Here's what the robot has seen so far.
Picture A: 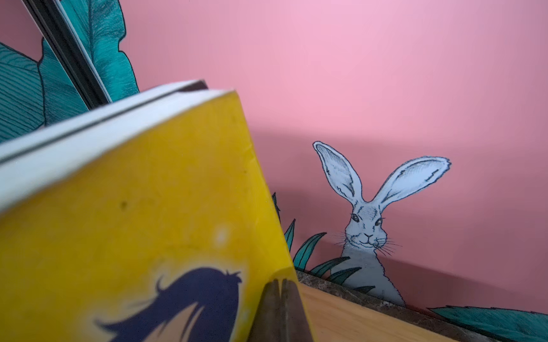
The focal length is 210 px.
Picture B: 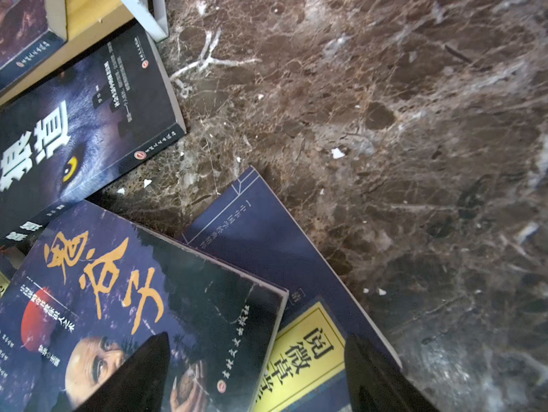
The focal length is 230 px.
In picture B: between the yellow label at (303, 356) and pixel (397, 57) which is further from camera pixel (397, 57)
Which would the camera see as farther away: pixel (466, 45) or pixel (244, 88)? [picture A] pixel (244, 88)
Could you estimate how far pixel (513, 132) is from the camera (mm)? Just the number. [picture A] 213
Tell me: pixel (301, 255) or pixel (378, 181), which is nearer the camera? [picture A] pixel (378, 181)
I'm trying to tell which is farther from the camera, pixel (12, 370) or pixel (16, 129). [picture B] pixel (16, 129)
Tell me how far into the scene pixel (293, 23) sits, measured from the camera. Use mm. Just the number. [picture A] 249
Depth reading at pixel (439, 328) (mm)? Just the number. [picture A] 349
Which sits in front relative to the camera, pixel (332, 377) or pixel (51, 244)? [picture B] pixel (332, 377)
